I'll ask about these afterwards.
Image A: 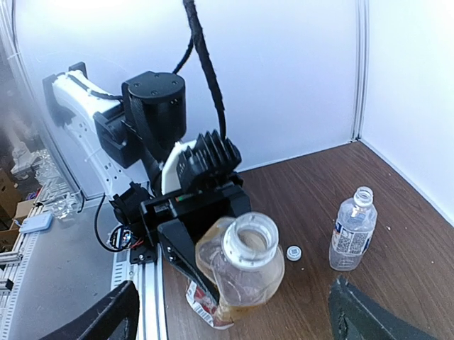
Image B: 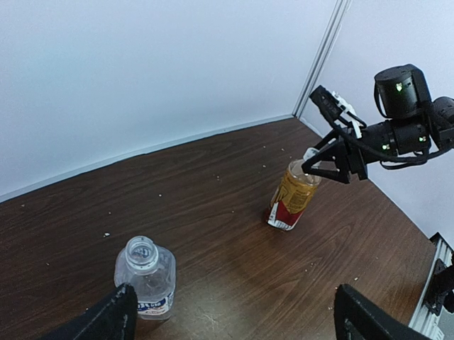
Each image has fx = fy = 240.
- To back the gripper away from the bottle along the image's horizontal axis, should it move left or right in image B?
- right
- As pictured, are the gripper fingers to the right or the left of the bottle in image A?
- left
